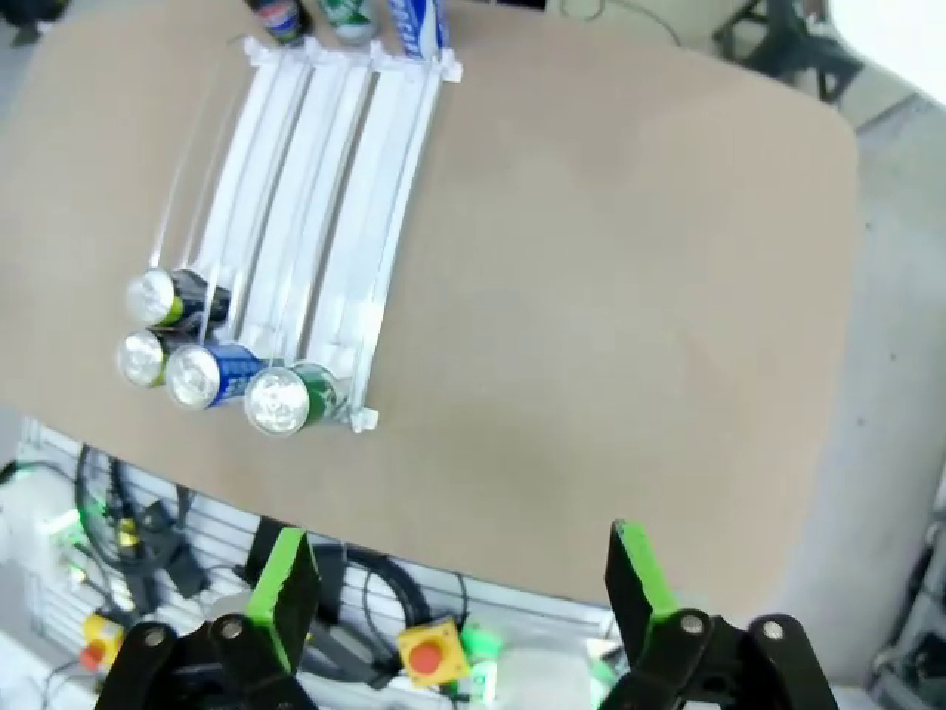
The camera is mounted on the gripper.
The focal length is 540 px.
- the can at (293,398) width across (inches): 1.9
